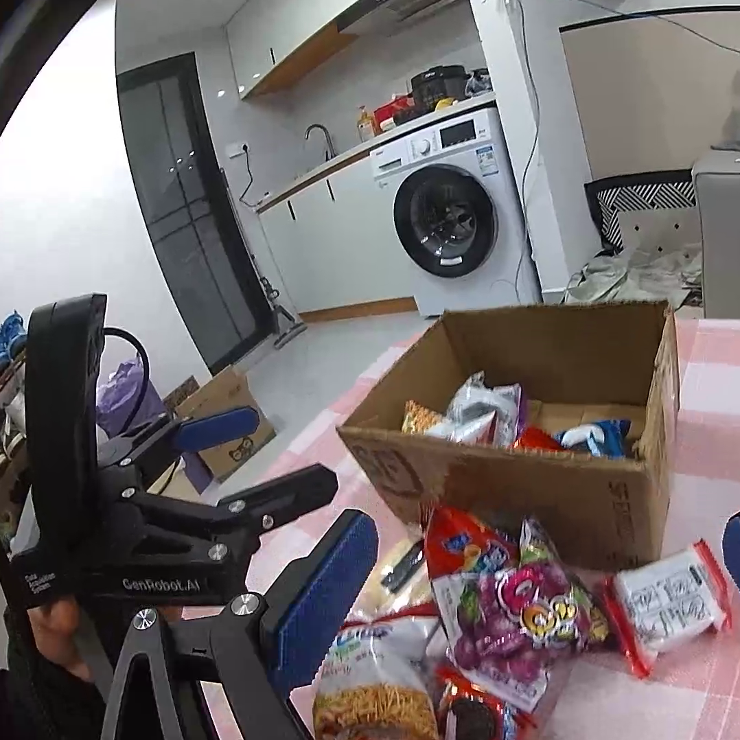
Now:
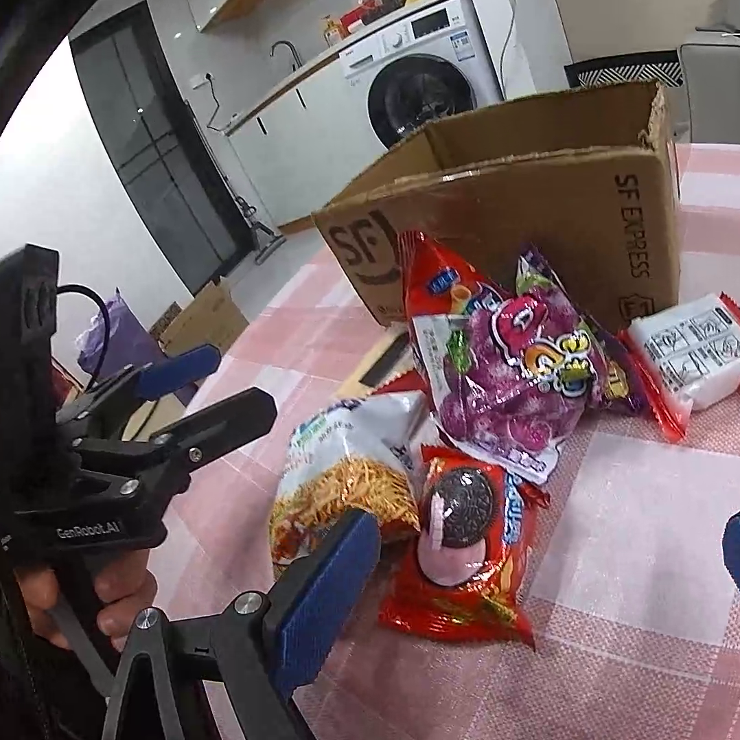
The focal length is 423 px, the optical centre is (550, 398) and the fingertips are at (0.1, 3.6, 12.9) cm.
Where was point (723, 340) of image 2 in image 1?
[691, 601]
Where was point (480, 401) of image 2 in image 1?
[486, 645]
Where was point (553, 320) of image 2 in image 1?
[549, 583]
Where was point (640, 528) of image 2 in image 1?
out of view
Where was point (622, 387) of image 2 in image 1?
[603, 629]
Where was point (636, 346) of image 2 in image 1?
[617, 598]
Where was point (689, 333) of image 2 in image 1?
[663, 592]
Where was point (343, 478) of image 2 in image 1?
[379, 698]
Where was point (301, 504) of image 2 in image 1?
[342, 705]
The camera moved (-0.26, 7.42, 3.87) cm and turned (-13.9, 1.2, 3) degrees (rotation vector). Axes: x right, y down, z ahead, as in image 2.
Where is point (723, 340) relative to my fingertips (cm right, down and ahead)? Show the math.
Match in image 1: (691, 601)
Lens distortion: too large to triangulate
Depth ≈ 16.8 cm
Right of the camera ≈ 7.4 cm
Down from the camera ≈ -2.5 cm
From the fingertips = (right, down, depth) − fingertips = (7.4, -2.5, 16.8) − (0.1, 3.6, 12.9) = (7.3, -6.1, 3.9) cm
Between the fingers? no
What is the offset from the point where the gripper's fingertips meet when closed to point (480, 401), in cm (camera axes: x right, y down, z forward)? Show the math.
Match in image 1: (486, 645)
Lens distortion: too large to triangulate
Depth ≈ 15.9 cm
Right of the camera = (x − centre x) × depth / focal length = (480 − 550) × 15.9 / 423 = -2.6 cm
Down from the camera = (y − centre y) × depth / focal length = (401 − 398) × 15.9 / 423 = 0.1 cm
From the fingertips = (right, down, depth) − fingertips = (-2.6, 0.1, 15.9) − (0.1, 3.6, 12.9) = (-2.7, -3.5, 3.0) cm
Between the fingers? no
